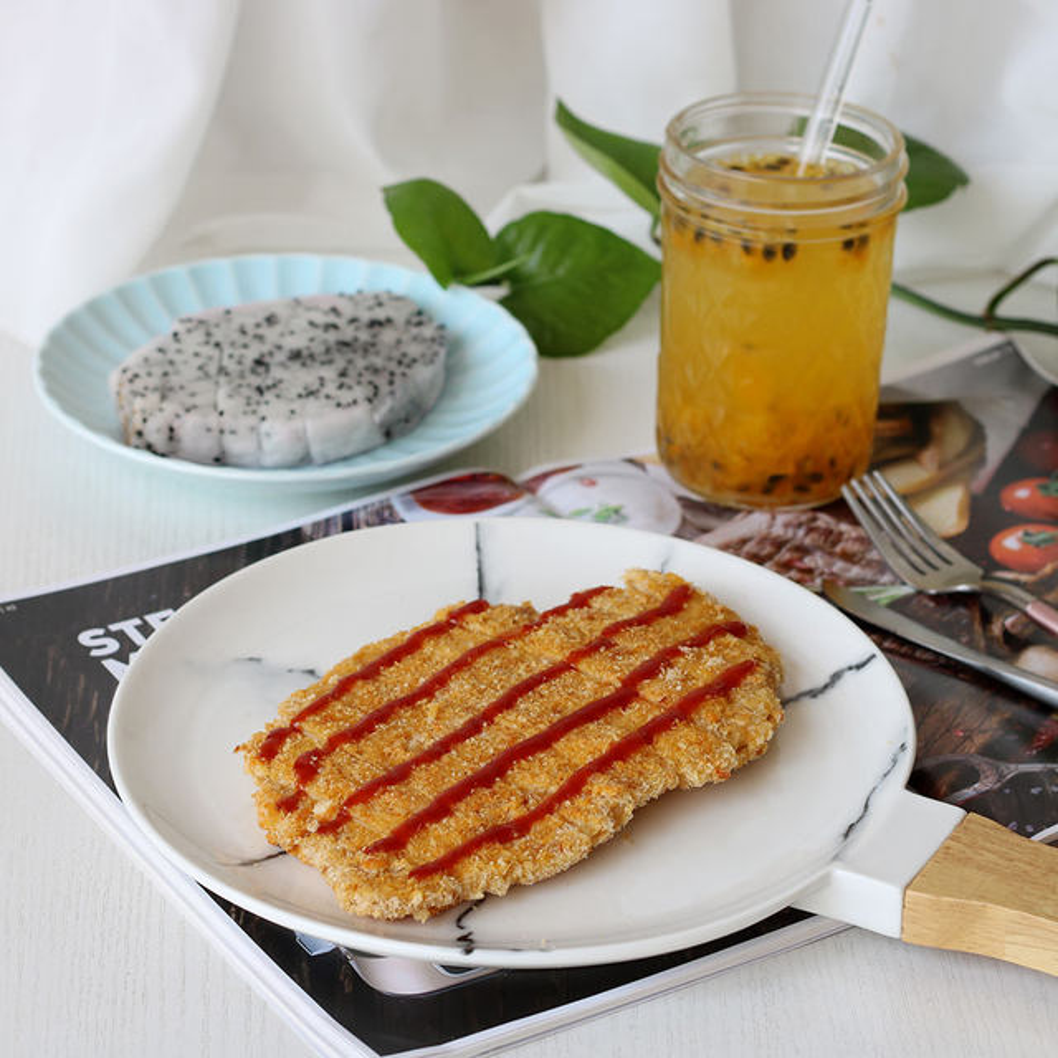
* **less depth (the red sauce stripe at pixel (503, 705) vs the glass mason jar at pixel (774, 300)):** The red sauce stripe.
* **point (351, 334) or the white marble plate at pixel (599, 895) in front:** The white marble plate at pixel (599, 895).
* **nearer to lens (the light blue plate at pixel (265, 278) / the breaded chicken cutlet at pixel (506, 739)):** The breaded chicken cutlet.
* **distance from the red sauce stripe at pixel (503, 705) to the breaded chicken cutlet at pixel (506, 739):** 0.013 m.
